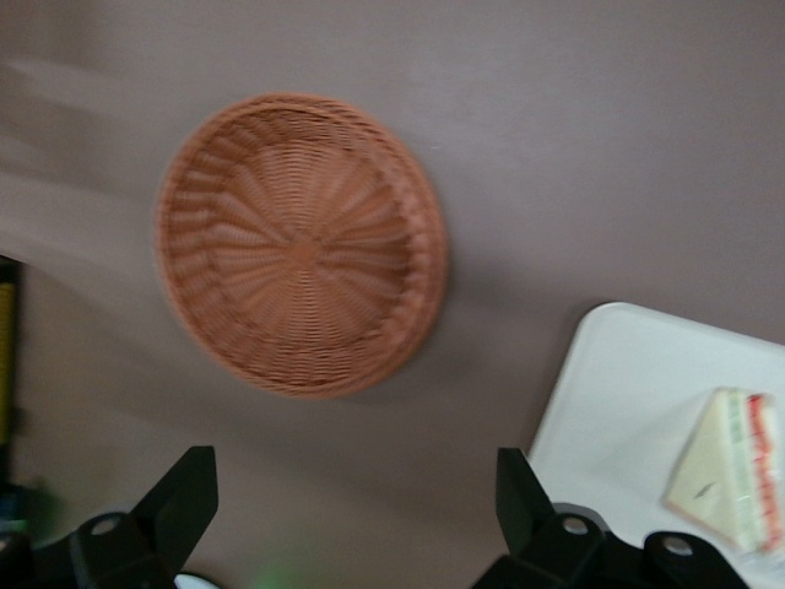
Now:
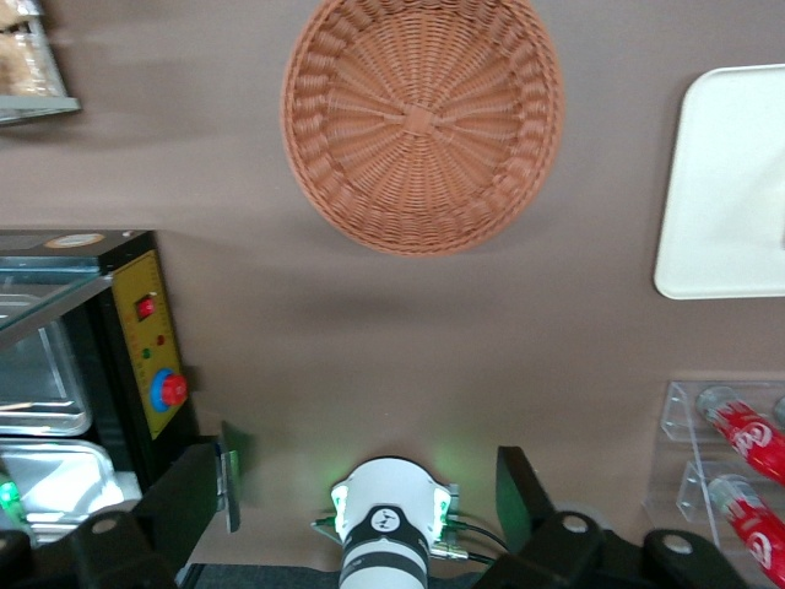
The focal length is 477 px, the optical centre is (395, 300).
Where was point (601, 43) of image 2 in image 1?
[509, 236]
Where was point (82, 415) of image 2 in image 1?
out of view
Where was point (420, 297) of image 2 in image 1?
[269, 423]
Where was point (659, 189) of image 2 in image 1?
[541, 401]
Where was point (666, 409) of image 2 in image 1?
out of view
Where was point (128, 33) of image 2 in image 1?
[48, 71]
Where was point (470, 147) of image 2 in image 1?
[350, 293]
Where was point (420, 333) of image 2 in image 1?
[260, 459]
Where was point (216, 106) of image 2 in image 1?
[115, 166]
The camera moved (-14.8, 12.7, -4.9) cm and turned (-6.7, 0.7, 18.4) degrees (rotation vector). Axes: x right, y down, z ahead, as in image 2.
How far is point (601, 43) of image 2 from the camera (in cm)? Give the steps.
In image 1: (509, 236)
Lens distortion: small
Without the rotation = (509, 236) rotated by (6.7, -0.7, -18.4) degrees = (470, 146)
Shift in x = 470 - 601 = -131 px
Pixels from centre = 470 - 395 = 75 px
Depth = (focal length × move right - pixels from centre × move ahead) / shift = (477 × (-14.8) - 75 × (-4.9)) / (-131) = (-7059.6 - (-367.5)) / (-131) = -6692.1 / (-131) = 51.1 cm
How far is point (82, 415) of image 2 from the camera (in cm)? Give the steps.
In image 1: out of view, so can't triangulate
Estimated depth ≈ 59.4 cm
